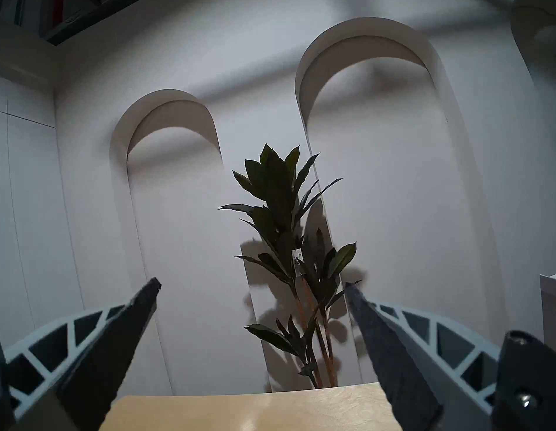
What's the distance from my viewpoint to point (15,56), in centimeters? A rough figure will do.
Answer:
150 cm
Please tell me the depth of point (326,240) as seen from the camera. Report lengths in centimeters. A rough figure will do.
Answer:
149 cm
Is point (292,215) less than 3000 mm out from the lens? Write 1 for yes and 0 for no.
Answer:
1
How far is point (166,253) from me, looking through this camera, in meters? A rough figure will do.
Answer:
1.87 m
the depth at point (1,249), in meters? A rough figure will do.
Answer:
1.27 m
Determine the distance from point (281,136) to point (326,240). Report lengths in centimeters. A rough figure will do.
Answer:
61 cm
